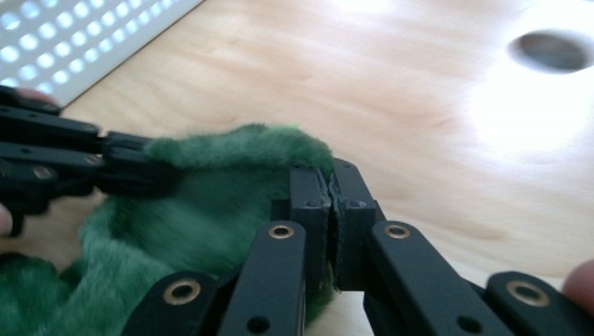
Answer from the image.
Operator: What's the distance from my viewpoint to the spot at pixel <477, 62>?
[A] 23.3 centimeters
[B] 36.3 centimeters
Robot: [A]
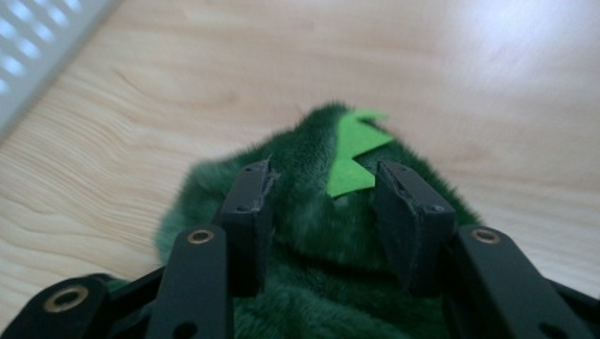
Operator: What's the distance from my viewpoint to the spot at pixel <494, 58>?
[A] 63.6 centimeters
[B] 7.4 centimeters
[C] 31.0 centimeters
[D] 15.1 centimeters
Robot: [D]
